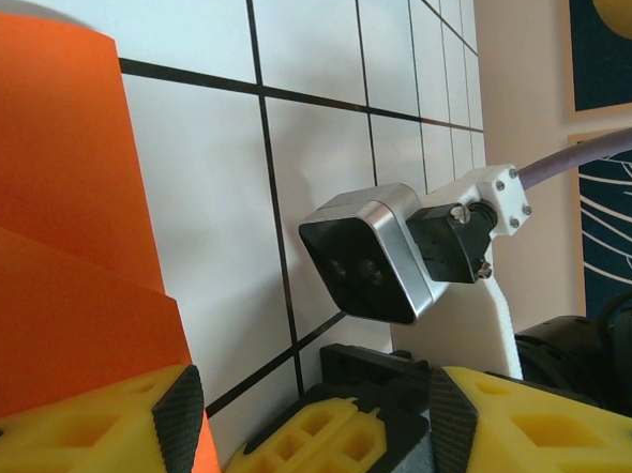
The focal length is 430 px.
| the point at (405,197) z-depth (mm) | 133 |
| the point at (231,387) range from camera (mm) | 137 |
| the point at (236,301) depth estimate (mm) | 140 |
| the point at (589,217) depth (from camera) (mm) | 598 |
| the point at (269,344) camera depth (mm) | 155 |
